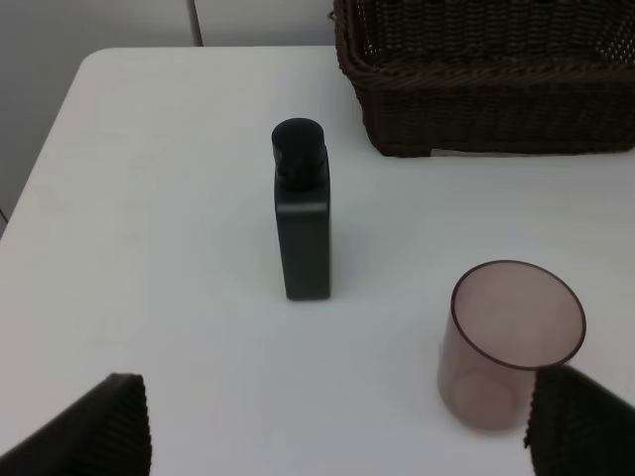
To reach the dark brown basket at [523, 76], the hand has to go right.
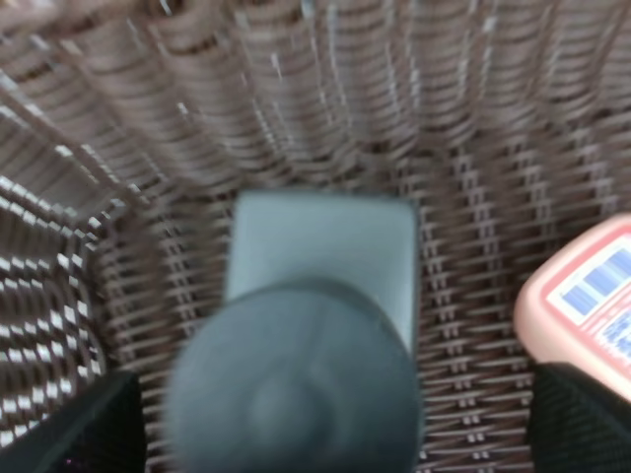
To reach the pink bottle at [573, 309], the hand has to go right.
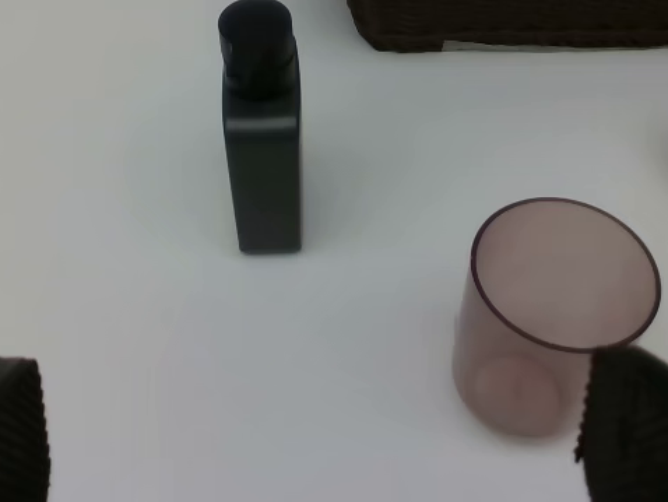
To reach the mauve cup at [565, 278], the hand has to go right.
